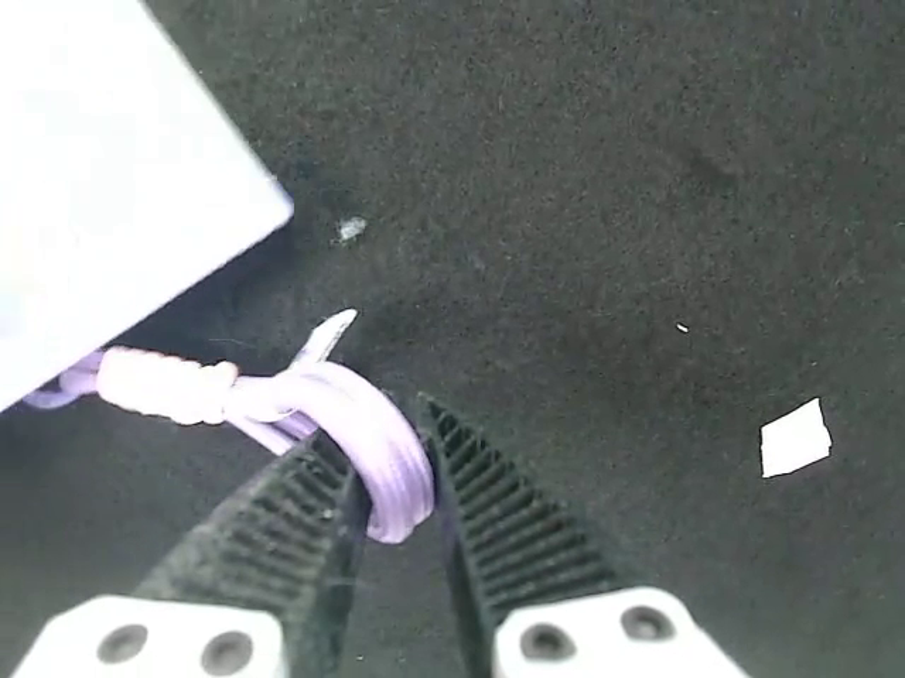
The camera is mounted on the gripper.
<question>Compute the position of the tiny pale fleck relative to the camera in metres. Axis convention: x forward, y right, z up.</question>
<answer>(0.183, -0.027, 0.030)</answer>
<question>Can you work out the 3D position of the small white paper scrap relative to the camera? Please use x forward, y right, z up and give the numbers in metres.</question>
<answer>(0.216, 0.116, -0.036)</answer>
